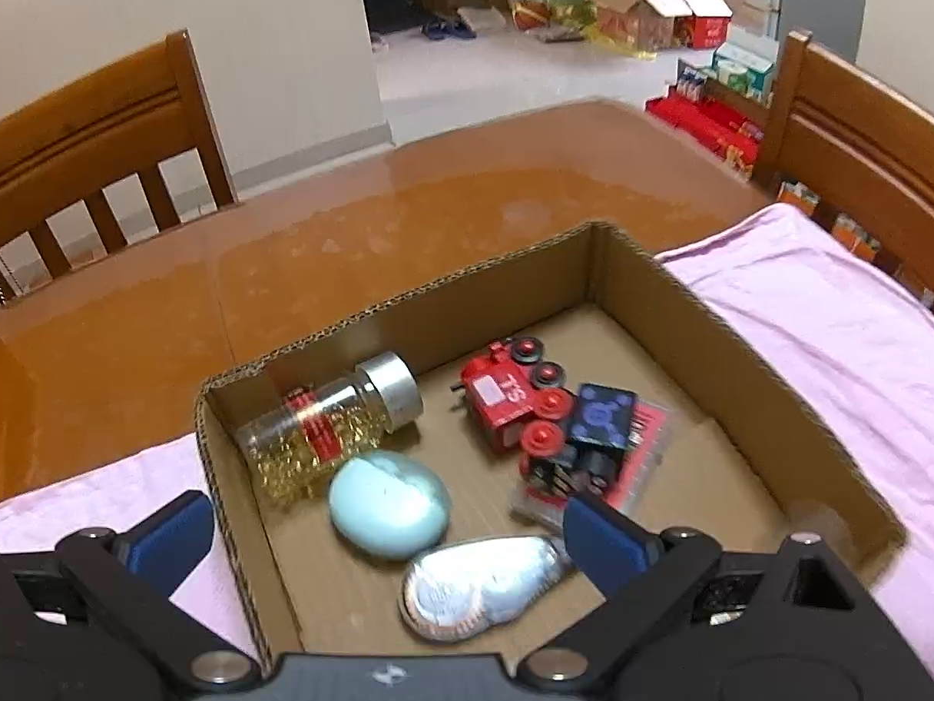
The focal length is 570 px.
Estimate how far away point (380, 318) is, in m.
0.292
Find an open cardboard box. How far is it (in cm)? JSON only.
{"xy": [734, 338], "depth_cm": 23.9}
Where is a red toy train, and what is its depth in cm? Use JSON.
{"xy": [511, 396], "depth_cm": 27.8}
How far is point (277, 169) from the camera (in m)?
2.019
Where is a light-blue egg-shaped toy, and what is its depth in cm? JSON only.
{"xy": [390, 503], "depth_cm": 25.5}
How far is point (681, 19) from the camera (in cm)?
240.4
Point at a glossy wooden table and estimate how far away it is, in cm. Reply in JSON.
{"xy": [243, 300], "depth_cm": 42.0}
